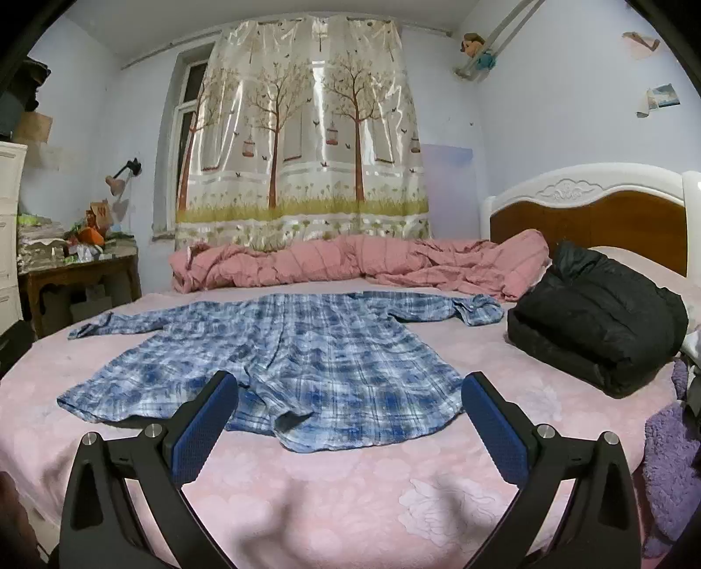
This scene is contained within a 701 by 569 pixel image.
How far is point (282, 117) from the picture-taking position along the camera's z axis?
4.617 ft

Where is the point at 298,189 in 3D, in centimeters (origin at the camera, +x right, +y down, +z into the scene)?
(-28.4, -59.1, 140.2)

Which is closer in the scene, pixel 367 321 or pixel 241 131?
pixel 367 321

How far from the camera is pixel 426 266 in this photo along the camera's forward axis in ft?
3.519

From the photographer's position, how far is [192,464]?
2.40 inches

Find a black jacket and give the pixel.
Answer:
[600, 320]

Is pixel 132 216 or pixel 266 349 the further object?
pixel 132 216

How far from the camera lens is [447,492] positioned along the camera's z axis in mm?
160

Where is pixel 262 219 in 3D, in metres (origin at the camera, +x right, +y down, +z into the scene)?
(-0.525, -0.458, 1.514)

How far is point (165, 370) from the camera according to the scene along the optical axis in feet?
1.160

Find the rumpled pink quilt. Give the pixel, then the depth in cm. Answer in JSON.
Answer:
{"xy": [359, 263], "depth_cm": 125.6}

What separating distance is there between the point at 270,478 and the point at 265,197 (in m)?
1.594

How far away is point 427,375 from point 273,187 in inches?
58.83

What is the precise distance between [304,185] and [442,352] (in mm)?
1259

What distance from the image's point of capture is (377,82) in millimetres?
1403

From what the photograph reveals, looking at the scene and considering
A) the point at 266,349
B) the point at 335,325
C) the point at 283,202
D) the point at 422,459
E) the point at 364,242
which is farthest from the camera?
the point at 283,202

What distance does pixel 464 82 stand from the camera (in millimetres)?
1462

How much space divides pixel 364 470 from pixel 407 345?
1.044ft

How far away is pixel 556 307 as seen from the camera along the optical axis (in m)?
0.329
